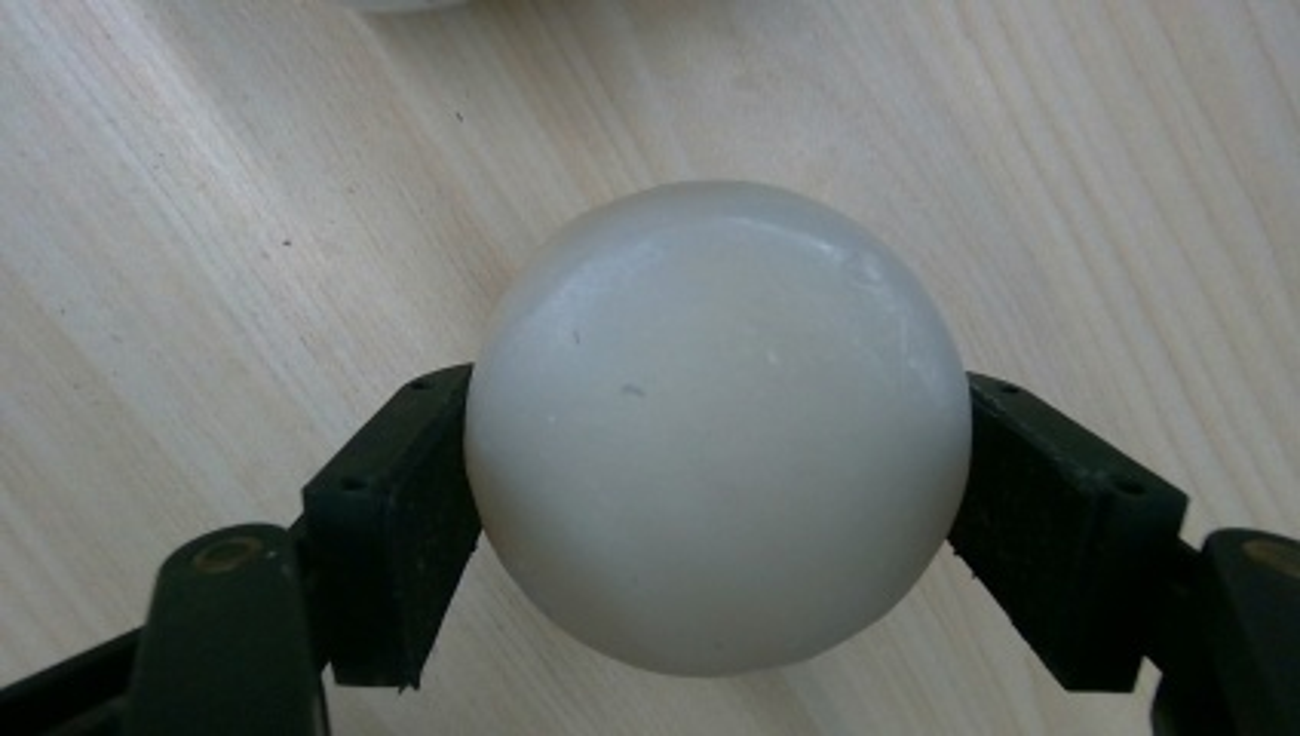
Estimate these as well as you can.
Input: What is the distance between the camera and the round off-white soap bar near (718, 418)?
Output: About 7 cm
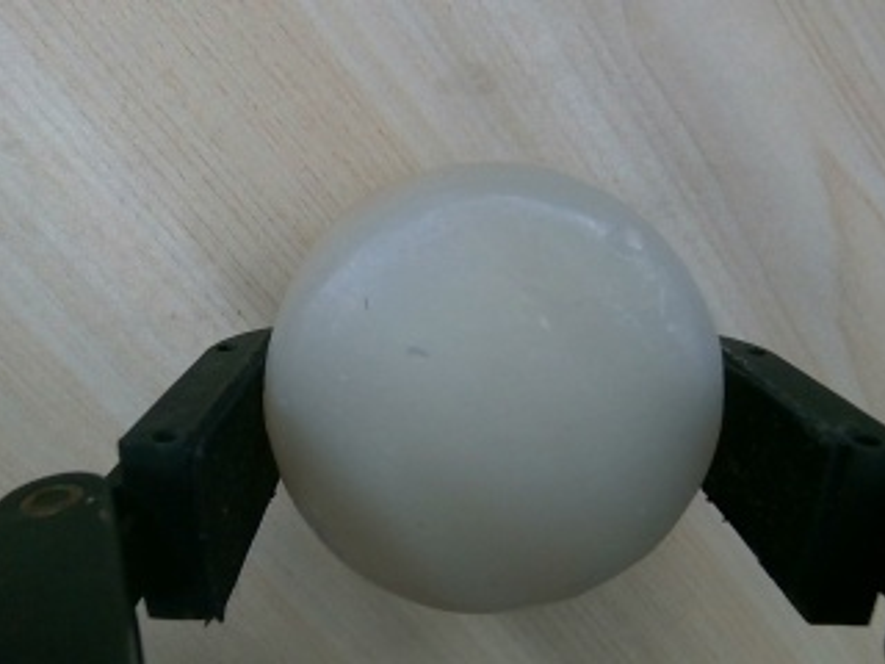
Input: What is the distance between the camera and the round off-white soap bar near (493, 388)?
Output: About 7 cm
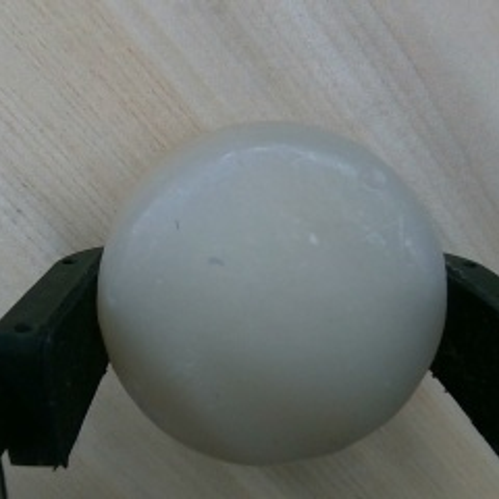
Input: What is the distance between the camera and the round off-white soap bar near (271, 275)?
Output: About 7 cm
